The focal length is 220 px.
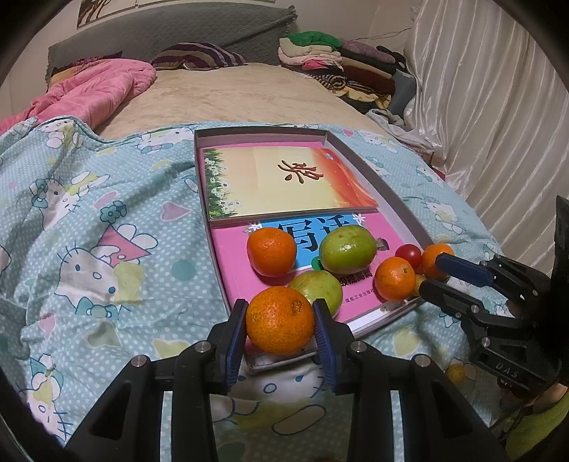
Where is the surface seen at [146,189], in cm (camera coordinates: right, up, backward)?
(-13.9, 6.1, -18.7)

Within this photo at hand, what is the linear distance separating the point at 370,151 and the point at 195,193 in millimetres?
354

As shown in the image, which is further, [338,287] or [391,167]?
[391,167]

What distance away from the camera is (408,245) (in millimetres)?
203

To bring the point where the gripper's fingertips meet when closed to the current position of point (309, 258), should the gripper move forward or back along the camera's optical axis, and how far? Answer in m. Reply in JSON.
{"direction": "forward", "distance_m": 0.065}

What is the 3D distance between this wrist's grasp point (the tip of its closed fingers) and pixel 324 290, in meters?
0.03

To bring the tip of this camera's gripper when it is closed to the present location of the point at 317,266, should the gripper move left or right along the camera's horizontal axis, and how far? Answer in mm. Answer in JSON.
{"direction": "right", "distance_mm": 31}

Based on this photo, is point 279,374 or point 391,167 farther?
point 391,167

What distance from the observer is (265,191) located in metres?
0.23

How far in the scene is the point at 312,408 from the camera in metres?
0.11

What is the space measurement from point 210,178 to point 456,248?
35.2 cm

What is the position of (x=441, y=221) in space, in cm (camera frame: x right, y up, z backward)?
(25.1, 4.3, -27.7)

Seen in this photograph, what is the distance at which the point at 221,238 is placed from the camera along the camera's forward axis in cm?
18.9

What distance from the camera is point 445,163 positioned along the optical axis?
3.776ft

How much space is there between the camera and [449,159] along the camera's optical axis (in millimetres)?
1108

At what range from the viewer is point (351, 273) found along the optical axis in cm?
17.8

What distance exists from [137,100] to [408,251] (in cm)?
77.2

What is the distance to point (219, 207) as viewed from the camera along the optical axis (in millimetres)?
199

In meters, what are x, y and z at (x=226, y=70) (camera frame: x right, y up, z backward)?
(-0.302, 0.961, -0.855)

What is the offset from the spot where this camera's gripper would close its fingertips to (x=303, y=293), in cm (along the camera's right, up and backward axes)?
(1.4, 0.7, -0.4)

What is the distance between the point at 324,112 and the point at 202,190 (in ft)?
1.64

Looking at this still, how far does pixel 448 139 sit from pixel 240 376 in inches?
70.29

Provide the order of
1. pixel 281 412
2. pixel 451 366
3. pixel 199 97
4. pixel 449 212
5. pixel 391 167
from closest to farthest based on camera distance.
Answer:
pixel 281 412 → pixel 451 366 → pixel 449 212 → pixel 391 167 → pixel 199 97

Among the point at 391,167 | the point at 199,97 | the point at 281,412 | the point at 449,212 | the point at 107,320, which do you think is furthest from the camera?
the point at 199,97

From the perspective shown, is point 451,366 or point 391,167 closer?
point 451,366

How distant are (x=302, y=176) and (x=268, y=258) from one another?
0.15 m

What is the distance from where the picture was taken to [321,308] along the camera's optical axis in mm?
108
